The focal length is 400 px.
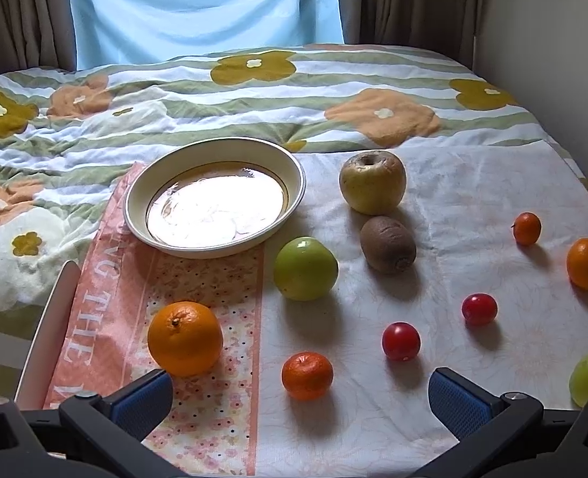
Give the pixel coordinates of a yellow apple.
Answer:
[372, 180]

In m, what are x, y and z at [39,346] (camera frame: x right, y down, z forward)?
(-0.224, 0.088, 0.291)

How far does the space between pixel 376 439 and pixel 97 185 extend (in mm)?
832

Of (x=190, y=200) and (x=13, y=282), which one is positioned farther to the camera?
(x=13, y=282)

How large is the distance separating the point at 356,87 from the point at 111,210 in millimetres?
873

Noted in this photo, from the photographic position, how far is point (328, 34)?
1643 millimetres

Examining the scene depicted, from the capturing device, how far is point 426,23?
1458 mm

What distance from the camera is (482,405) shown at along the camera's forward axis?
3.84 inches

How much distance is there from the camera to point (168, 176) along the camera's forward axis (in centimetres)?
48.8

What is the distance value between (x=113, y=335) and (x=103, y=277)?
7.6 centimetres

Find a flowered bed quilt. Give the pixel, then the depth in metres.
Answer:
(201, 91), 1.119 metres

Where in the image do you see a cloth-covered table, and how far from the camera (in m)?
(497, 231), 0.425 m

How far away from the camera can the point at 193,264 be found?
399 mm

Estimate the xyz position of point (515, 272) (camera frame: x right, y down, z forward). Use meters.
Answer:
(0.235, 0.031, 0.380)

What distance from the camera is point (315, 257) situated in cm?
34.1

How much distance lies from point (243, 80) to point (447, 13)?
95.7 cm

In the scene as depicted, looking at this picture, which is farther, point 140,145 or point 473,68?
point 473,68

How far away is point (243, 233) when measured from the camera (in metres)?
0.420

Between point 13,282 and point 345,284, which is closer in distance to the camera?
point 345,284

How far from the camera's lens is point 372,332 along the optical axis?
13.29 inches

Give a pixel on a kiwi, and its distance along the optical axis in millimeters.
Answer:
[388,244], 369 millimeters

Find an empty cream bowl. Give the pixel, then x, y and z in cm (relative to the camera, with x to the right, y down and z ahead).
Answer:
(215, 198), at (-9.2, -4.8, 46.2)

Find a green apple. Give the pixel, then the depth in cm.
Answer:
(306, 268), 33.8 cm
